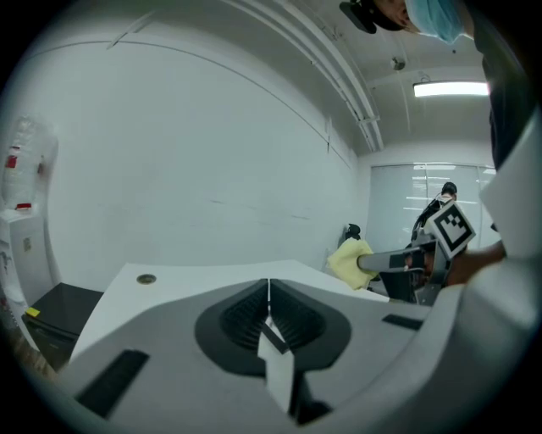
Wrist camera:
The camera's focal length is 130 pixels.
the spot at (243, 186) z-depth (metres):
0.9
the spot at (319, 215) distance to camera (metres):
1.5
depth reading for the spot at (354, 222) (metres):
2.2
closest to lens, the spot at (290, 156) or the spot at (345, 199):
spot at (290, 156)
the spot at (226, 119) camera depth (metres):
0.7
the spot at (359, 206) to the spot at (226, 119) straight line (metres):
2.6
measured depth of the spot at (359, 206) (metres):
2.2
